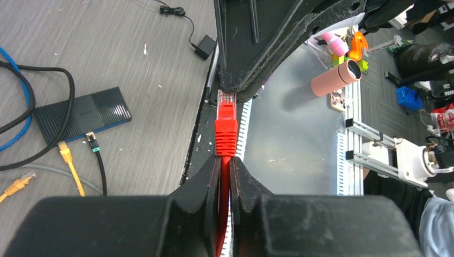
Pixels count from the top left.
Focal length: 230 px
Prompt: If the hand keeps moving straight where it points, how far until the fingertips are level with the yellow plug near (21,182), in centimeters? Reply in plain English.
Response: The fingertips would draw level with the yellow plug near (21,182) after a forward move of 8.3 centimeters.

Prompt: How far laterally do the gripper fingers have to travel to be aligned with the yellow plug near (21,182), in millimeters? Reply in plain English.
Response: To line the gripper up with the yellow plug near (21,182), it needs to move 313 millimeters left.

